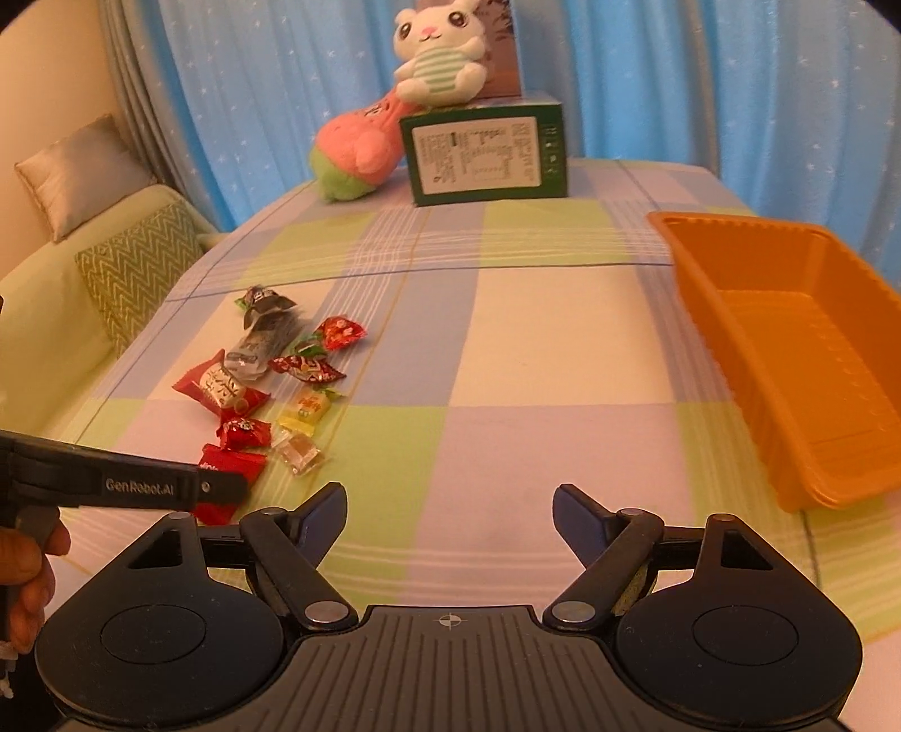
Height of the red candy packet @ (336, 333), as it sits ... 1.9 cm
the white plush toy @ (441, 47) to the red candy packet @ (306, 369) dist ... 44.1 cm
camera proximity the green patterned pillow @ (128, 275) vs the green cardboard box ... the green cardboard box
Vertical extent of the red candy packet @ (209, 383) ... 3.8 cm
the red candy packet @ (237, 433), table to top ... 2.1 cm
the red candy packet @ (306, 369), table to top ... 3.0 cm
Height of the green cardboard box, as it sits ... 12.4 cm
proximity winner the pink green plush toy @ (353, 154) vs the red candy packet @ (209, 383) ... the red candy packet
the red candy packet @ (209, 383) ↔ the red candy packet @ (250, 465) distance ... 7.7 cm
